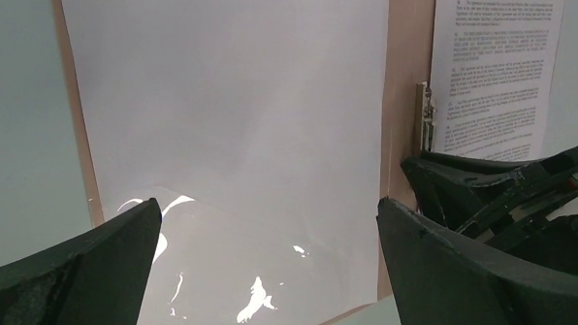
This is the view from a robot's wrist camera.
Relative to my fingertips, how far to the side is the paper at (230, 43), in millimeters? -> 21 millimeters left.
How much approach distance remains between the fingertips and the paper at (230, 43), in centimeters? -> 10.8 centimeters along the approach axis.
